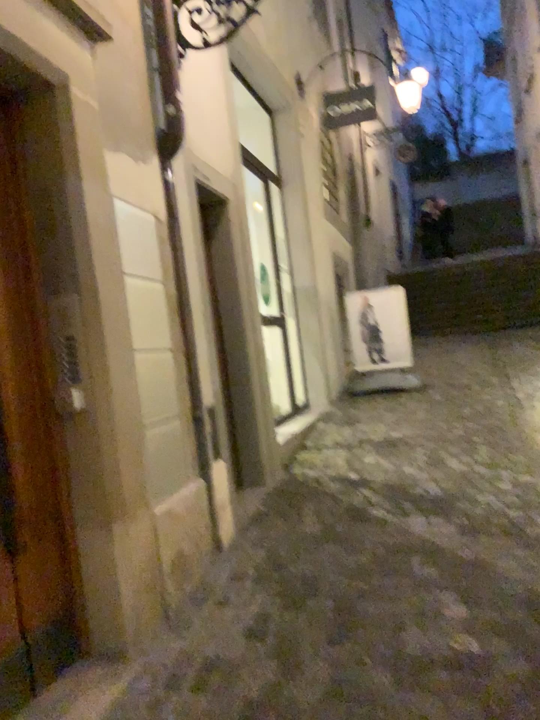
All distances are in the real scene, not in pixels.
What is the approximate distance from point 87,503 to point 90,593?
13.3 inches

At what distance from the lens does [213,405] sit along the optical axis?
10.4 feet

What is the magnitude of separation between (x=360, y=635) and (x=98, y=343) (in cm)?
143

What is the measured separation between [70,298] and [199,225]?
1.85 m

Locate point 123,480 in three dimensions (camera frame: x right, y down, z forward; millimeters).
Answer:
(-539, 479, 2225)

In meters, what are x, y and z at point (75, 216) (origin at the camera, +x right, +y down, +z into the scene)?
(-0.71, -0.50, 2.19)

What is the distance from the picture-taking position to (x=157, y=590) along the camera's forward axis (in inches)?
93.0

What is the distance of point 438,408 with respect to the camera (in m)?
4.95

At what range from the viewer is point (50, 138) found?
7.23 ft

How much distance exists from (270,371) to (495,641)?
2.74 meters

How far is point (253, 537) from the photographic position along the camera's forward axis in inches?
123

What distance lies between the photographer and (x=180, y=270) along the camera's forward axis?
2.97 metres

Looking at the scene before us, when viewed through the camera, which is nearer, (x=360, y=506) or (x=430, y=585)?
(x=430, y=585)

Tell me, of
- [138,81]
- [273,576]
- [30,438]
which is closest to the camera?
[30,438]

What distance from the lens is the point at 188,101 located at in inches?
142

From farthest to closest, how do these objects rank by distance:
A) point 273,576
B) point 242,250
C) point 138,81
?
point 242,250, point 138,81, point 273,576

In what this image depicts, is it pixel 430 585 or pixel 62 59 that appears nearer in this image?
pixel 62 59

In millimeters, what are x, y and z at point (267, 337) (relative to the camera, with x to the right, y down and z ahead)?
(-12, -111, 4539)

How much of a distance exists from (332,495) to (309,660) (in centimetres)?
155

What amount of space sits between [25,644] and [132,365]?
3.36 feet

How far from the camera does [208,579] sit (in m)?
2.66

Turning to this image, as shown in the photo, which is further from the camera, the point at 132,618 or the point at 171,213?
the point at 171,213

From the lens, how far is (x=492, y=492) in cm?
344
